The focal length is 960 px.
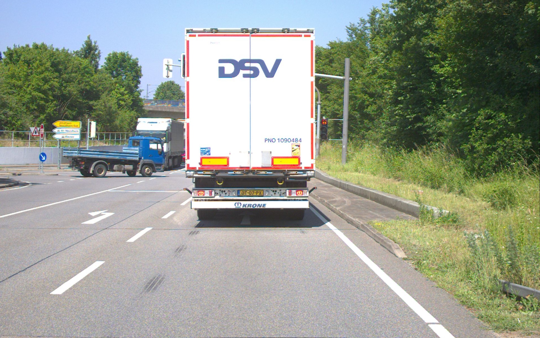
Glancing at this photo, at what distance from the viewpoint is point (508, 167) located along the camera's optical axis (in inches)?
997

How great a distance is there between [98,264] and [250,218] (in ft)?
30.4

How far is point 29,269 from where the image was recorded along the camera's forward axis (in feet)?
39.9

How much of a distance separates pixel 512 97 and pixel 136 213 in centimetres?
1130

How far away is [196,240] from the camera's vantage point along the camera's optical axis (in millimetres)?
16339

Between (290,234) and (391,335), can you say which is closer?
(391,335)

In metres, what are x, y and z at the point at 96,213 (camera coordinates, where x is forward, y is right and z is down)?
(23.50, -4.18, 1.17)

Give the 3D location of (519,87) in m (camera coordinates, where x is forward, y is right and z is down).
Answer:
(26.98, 7.04, -2.17)

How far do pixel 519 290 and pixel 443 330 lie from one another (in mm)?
1514

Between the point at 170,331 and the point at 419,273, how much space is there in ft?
15.7

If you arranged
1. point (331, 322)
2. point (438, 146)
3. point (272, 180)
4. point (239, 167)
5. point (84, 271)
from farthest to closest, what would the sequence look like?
point (438, 146) → point (272, 180) → point (239, 167) → point (84, 271) → point (331, 322)

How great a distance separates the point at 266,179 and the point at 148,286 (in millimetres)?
11554

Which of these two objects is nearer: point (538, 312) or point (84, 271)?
point (538, 312)

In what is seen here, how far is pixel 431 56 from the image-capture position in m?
37.1

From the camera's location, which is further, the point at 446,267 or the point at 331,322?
the point at 446,267

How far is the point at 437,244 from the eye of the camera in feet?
48.9

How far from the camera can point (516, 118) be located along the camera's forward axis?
2383 centimetres

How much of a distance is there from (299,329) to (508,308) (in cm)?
232

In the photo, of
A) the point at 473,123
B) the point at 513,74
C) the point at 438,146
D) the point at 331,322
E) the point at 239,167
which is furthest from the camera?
the point at 438,146

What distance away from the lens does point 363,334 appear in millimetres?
8079

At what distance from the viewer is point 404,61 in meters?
46.4

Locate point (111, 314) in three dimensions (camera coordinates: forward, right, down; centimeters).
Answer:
(890, -145, 137)

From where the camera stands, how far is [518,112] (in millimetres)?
24414
